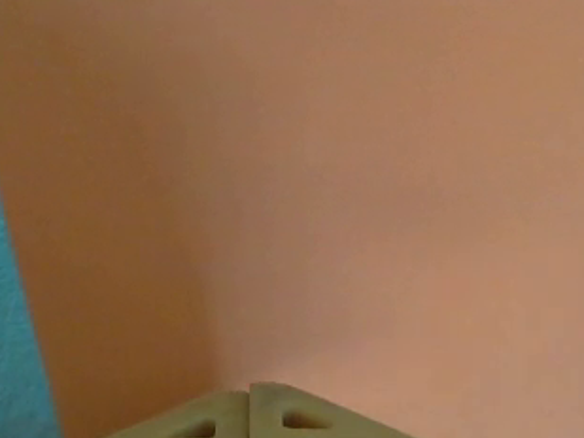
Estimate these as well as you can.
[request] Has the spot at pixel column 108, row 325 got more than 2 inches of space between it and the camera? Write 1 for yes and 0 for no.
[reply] 1
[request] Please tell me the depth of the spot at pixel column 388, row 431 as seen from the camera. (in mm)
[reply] Maybe 81 millimeters.
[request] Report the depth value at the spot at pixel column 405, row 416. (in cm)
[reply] Its depth is about 12.3 centimeters.
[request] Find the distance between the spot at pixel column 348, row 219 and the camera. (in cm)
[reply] 10.1 centimeters or so.
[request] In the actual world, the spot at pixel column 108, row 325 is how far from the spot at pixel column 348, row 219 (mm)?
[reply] Around 34 millimeters, point to point.
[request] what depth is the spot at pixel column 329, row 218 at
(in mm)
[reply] That's 99 millimeters.
